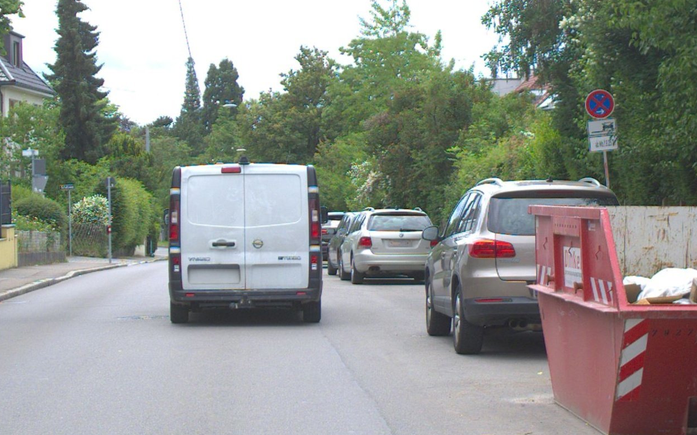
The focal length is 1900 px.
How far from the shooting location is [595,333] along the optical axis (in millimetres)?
12042

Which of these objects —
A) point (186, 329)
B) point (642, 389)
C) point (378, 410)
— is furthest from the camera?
point (186, 329)

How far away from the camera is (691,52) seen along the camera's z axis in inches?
888

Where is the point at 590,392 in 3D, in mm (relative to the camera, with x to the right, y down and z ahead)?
(1625, 1172, 12902)

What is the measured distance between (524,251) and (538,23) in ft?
48.2

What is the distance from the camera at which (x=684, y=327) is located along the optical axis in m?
11.1

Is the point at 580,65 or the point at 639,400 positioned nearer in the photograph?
the point at 639,400

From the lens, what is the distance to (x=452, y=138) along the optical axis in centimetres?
5619

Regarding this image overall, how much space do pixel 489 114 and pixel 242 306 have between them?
33.6 m

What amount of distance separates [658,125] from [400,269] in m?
11.2

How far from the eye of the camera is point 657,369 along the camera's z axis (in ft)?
37.2

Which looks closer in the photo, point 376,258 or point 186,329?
point 186,329

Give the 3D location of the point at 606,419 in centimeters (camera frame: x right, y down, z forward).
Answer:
(165, 129, 1228)

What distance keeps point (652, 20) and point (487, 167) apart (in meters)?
25.0

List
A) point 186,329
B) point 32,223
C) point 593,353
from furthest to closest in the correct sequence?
point 32,223 > point 186,329 > point 593,353

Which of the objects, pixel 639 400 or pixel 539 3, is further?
pixel 539 3

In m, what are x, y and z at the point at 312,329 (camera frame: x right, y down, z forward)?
(-0.43, 1.31, 22.35)

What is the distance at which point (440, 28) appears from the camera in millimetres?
77178

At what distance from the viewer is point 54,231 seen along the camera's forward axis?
59105mm

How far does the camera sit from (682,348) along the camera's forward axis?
36.7ft

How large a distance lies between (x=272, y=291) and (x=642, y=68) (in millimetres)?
7759

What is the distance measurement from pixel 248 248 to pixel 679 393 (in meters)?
10.9

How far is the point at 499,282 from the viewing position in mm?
17546
